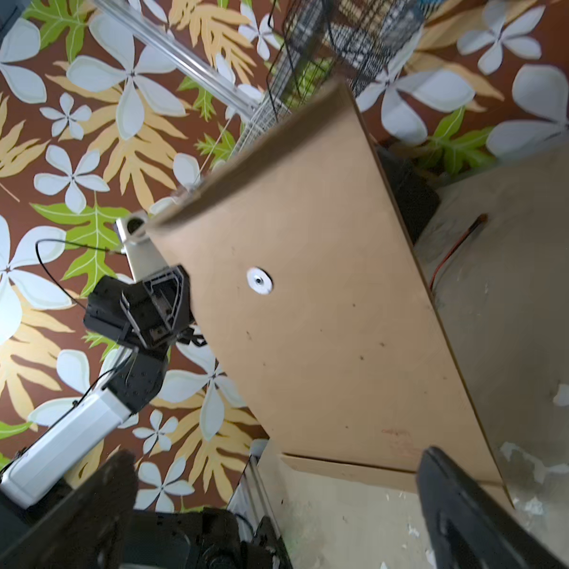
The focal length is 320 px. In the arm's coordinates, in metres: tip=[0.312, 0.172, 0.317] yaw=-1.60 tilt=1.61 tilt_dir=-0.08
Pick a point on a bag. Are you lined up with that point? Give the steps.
Bag: pixel (319, 335)
Where the gripper would land if lowered vertically: right of the image
Error right in the image ≈ -0.021 m
Error up in the image ≈ 0.151 m
Image right, in the arm's axes = (cos(yaw), sin(yaw)) = (cos(-1.60), sin(-1.60)) = (-0.029, -1.000)
Image up, in the arm's axes = (-sin(yaw), cos(yaw)) = (1.000, -0.029)
Move = error right * image right + error up * image up = -0.021 * (-0.029, -1.000) + 0.151 * (1.000, -0.029) = (0.152, 0.017) m
Goal = tip + move = (0.312, 0.172) + (0.152, 0.017) = (0.464, 0.189) m
Distance to move = sqrt(0.152^2 + 0.017^2) = 0.153 m
Lined up (within 0.02 m)? 0.153 >= 0.02, so no
